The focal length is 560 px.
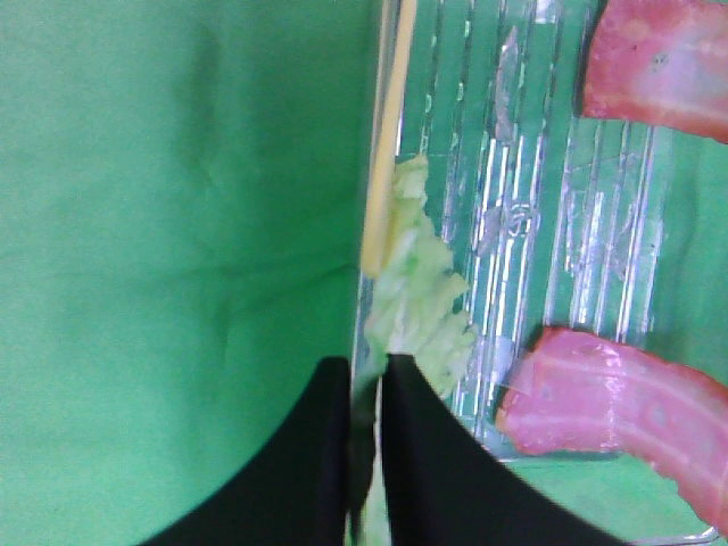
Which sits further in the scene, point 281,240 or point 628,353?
point 628,353

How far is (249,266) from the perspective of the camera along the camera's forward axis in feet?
0.617

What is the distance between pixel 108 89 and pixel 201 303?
0.072m

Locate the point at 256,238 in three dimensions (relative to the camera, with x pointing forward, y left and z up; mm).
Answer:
(187, 35, 3)

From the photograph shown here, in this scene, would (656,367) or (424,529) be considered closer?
(424,529)

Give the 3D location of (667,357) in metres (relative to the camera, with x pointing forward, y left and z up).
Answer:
(0.229, -0.123, -0.044)

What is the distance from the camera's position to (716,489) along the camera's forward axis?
186mm

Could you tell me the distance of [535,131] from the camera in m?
0.202

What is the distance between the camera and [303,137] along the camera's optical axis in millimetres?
185

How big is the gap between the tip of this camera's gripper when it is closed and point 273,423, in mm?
89

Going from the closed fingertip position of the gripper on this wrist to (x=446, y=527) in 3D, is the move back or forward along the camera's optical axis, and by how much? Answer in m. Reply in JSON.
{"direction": "back", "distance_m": 0.059}

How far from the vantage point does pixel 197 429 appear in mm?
193

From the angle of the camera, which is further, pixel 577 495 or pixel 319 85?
pixel 577 495

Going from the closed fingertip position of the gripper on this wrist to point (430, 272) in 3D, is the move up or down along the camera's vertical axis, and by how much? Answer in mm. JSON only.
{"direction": "up", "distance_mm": 23}

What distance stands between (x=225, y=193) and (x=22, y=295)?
0.069m

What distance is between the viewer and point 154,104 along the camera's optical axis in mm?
174

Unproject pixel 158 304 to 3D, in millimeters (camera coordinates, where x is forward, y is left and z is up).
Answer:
(184, 66, -18)

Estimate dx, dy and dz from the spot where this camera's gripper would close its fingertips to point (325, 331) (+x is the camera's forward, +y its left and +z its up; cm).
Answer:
(7.6, 1.2, 0.2)

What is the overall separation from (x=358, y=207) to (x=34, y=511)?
0.146 meters

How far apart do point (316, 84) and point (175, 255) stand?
72 millimetres

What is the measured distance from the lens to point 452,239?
201 millimetres

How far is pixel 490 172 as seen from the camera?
0.660 feet

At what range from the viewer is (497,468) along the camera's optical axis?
0.076 m

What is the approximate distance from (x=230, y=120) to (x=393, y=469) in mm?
123

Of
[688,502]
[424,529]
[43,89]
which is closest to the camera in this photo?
[424,529]

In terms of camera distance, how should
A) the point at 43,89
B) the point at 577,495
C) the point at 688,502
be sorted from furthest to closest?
the point at 577,495, the point at 688,502, the point at 43,89

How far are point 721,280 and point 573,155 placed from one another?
85 mm
